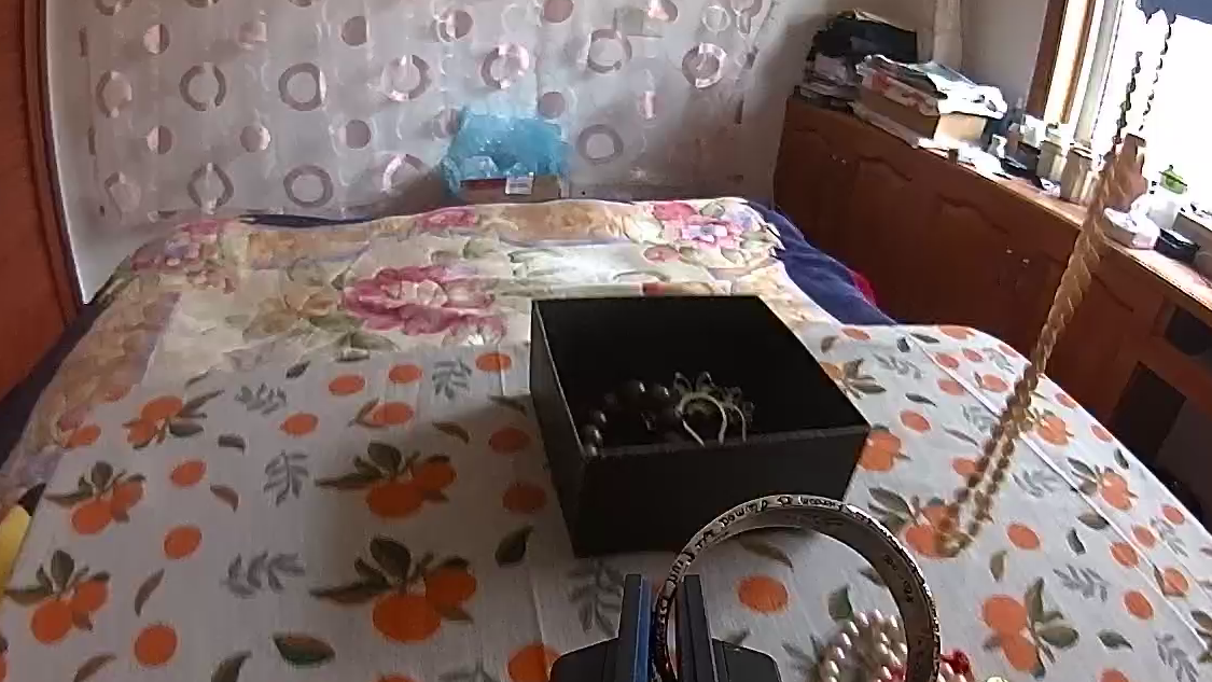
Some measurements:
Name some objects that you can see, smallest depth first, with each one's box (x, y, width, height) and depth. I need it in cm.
1. black box: [530, 296, 339, 261], 26.6 cm
2. cardboard box: [858, 86, 133, 62], 160.1 cm
3. wooden cabinet: [775, 101, 385, 318], 164.1 cm
4. cardboard box: [457, 175, 106, 30], 180.5 cm
5. blue plastic bag: [441, 108, 127, 84], 185.3 cm

